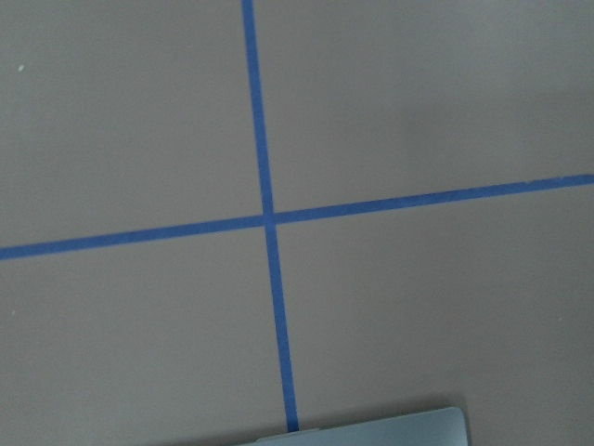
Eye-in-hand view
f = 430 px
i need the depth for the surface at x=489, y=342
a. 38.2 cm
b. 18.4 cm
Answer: a
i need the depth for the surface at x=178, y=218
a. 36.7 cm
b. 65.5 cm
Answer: a
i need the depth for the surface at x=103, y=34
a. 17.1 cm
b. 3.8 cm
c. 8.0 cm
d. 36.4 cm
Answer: d
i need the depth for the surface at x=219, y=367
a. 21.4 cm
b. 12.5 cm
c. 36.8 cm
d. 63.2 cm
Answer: c
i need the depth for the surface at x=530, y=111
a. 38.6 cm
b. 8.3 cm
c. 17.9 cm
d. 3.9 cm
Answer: a
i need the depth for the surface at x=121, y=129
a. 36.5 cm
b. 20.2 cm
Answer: a
